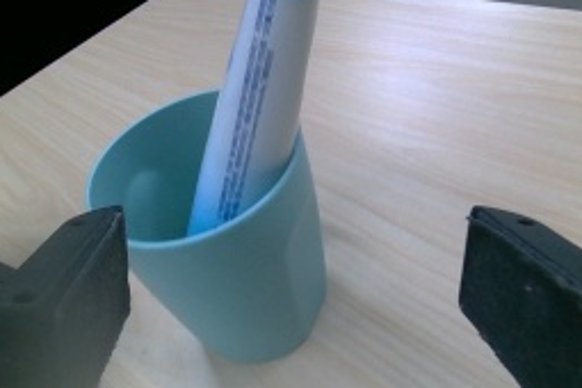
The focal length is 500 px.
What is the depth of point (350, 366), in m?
0.218
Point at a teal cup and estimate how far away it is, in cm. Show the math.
Pixel: (233, 277)
Edges: (145, 282), (311, 173)
Apparent size = sqrt((311 - 145)^2 + (282 - 173)^2) = 199 px
Actual size: about 7.4 cm
Depth = focal length * actual size / apparent size = 500 * 7.4 / 199 = 18.6 cm
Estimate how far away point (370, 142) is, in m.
0.317
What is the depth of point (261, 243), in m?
0.169
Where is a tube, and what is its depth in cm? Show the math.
Pixel: (254, 128)
Edges: (228, 75), (303, 94)
Apparent size = sqrt((303 - 228)^2 + (94 - 75)^2) = 77 px
Actual size: about 2.3 cm
Depth = focal length * actual size / apparent size = 500 * 2.3 / 77 = 14.9 cm
